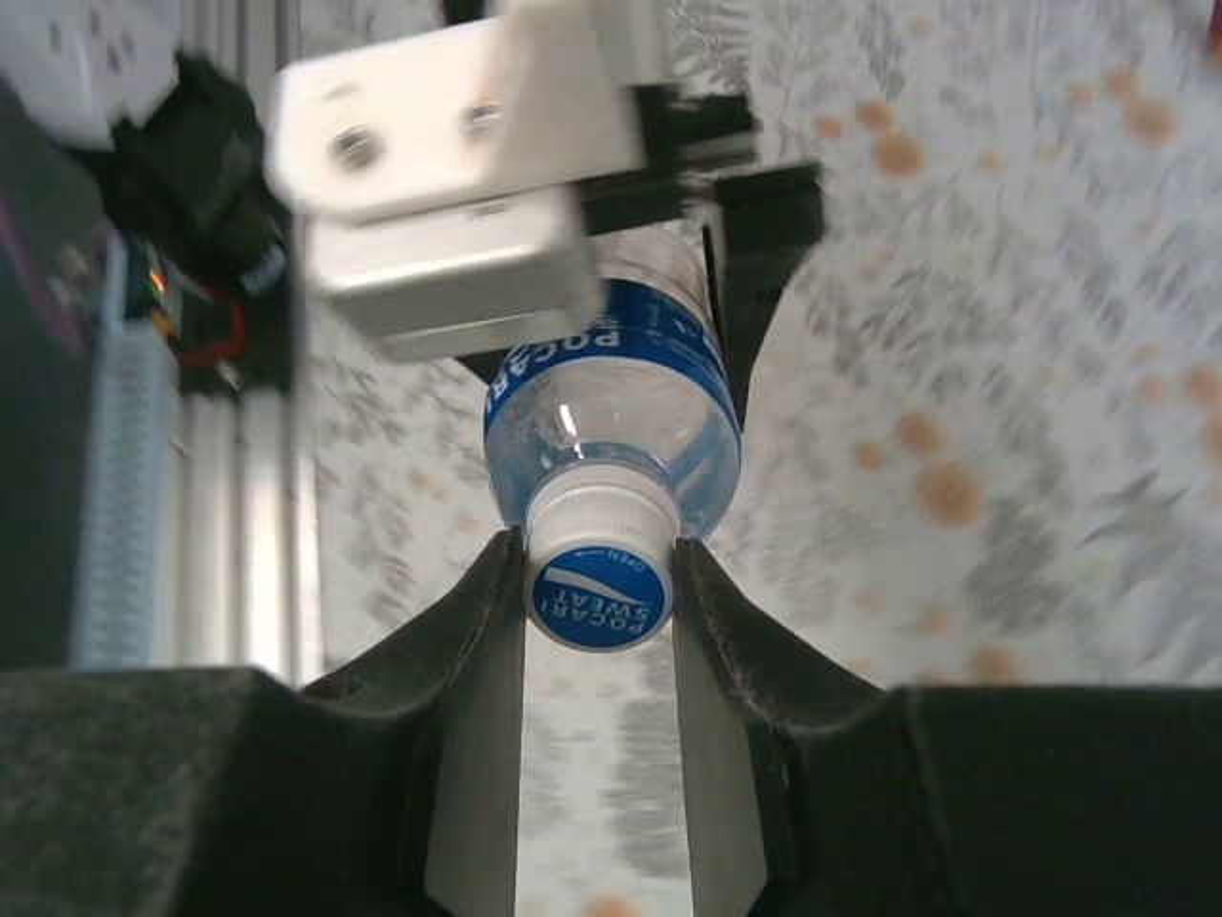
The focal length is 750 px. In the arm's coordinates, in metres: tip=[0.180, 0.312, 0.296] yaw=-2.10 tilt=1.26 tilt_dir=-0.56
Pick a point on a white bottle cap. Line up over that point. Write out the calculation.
White bottle cap: at (600, 554)
Spot straight below the gripper: (605, 552)
Gap right in the image ≈ -0.003 m
Gap up in the image ≈ -0.005 m
Image right, in the arm's axes = (cos(yaw), sin(yaw)) = (cos(-2.10), sin(-2.10)) = (-0.505, -0.863)
Image up, in the arm's axes = (-sin(yaw), cos(yaw)) = (0.863, -0.505)
Move = gap right × image right + gap up × image up = -0.003 × (-0.505, -0.863) + (-0.005) × (0.863, -0.505) = (-0.003, 0.005) m
New position = tip + move = (0.180, 0.312) + (-0.003, 0.005) = (0.177, 0.317) m
Distance to move = √((-0.003)² + 0.005²) = 0.006 m
Lined up before moving (within 0.02 m)? 0.006 < 0.02, so yes
